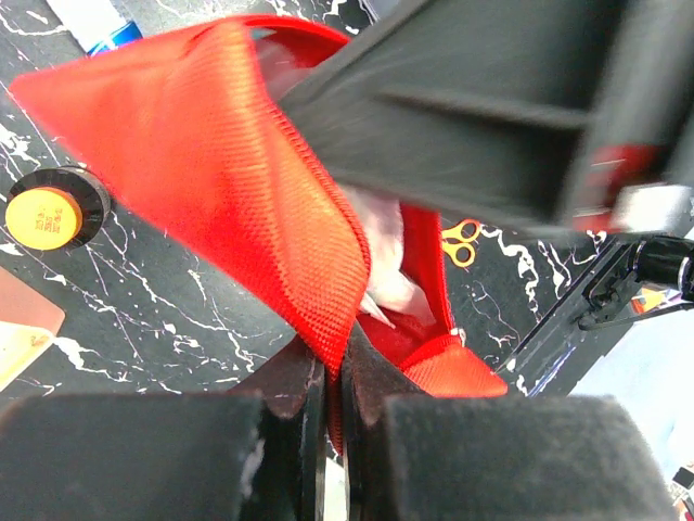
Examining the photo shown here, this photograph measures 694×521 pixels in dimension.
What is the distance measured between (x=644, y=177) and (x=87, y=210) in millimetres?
237

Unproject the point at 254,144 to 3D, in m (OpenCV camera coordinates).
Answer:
(-0.018, -0.025, 0.091)

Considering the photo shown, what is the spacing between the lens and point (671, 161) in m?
0.081

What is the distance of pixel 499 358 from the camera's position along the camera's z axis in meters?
0.485

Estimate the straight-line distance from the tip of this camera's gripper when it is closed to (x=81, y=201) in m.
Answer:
0.157

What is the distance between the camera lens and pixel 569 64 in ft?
0.264

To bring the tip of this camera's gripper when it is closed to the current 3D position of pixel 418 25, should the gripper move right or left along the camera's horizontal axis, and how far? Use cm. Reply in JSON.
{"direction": "right", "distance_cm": 1.8}

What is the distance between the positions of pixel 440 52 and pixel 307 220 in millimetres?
45

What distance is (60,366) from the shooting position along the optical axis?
304mm

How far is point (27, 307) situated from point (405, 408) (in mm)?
305

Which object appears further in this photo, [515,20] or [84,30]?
[84,30]

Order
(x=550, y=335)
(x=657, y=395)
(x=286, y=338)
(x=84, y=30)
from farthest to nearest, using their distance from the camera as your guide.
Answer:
(x=657, y=395), (x=550, y=335), (x=286, y=338), (x=84, y=30)

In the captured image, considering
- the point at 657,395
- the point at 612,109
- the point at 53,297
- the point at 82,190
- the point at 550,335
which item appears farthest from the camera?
the point at 657,395

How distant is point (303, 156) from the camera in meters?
0.096

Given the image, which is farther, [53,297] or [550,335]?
[550,335]

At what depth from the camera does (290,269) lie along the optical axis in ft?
0.307

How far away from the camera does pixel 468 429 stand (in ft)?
0.104

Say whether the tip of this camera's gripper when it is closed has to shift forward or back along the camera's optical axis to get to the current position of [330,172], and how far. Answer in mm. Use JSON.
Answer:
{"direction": "back", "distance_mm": 44}

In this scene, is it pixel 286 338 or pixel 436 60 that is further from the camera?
pixel 286 338

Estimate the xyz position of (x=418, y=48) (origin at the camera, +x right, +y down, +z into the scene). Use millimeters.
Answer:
(17, -45, 89)

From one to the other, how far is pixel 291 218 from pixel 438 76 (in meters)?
0.043

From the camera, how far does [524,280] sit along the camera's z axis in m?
0.470

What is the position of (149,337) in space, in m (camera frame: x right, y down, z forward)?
(-0.146, 0.056, 0.324)

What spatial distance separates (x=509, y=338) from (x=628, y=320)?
21.3cm

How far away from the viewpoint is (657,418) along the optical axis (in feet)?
2.179

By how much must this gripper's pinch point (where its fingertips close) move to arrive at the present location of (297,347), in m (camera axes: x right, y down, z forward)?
(-0.008, 0.002, -0.045)
